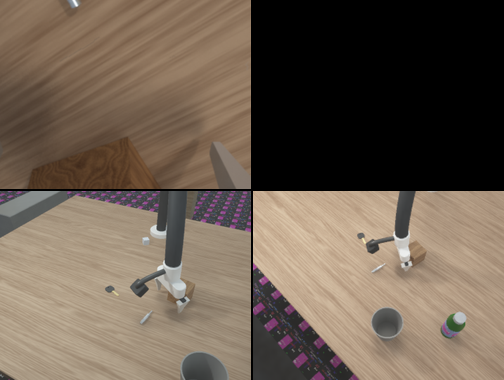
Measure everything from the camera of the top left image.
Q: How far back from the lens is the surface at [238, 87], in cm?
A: 11.6 centimetres, roughly.
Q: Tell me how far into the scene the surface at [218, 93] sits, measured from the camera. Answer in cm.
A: It's 11.7 centimetres away.
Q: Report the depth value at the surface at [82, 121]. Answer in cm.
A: The surface at [82, 121] sits about 12.4 centimetres away.
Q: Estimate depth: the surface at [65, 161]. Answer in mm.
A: I'd say 137 millimetres.
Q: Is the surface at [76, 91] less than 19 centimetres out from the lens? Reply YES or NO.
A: YES.
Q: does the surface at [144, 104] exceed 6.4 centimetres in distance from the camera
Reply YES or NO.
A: YES.
